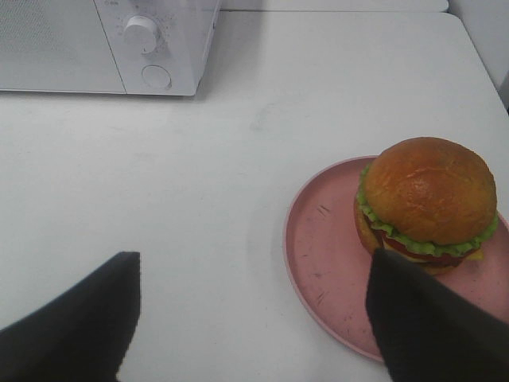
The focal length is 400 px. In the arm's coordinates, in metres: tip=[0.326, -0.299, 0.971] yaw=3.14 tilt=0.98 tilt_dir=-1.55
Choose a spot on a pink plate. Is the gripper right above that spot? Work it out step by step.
Pink plate: at (326, 255)
Going straight down, the gripper lands: below the image
Gap right in the image ≈ 0.067 m
Gap up in the image ≈ 0.114 m
Image right, in the arm's axes = (cos(yaw), sin(yaw)) = (cos(3.14), sin(3.14)) = (-1.000, 0.002)
Image up, in the arm's axes = (-sin(yaw), cos(yaw)) = (-0.002, -1.000)
Move = gap right × image right + gap up × image up = 0.067 × (-1.000, 0.002) + 0.114 × (-0.002, -1.000) = (-0.067, -0.114) m
Goal = tip + move = (0.326, -0.299) + (-0.067, -0.114) = (0.259, -0.413) m
Length of the move = √((-0.067)² + (-0.114)²) = 0.132 m
Lined up (within 0.02 m)? 0.132 ≥ 0.02, so no
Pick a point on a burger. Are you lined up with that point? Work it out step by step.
Burger: at (427, 203)
Going straight down, the gripper lands: below the image
Gap right in the image ≈ 0.131 m
Gap up in the image ≈ 0.114 m
Image right, in the arm's axes = (cos(yaw), sin(yaw)) = (cos(3.14), sin(3.14)) = (-1.000, 0.002)
Image up, in the arm's axes = (-sin(yaw), cos(yaw)) = (-0.002, -1.000)
Move = gap right × image right + gap up × image up = 0.131 × (-1.000, 0.002) + 0.114 × (-0.002, -1.000) = (-0.131, -0.114) m
Goal = tip + move = (0.326, -0.299) + (-0.131, -0.114) = (0.195, -0.413) m
Length of the move = √((-0.131)² + (-0.114)²) = 0.174 m
Lined up (within 0.02 m)? 0.174 ≥ 0.02, so no
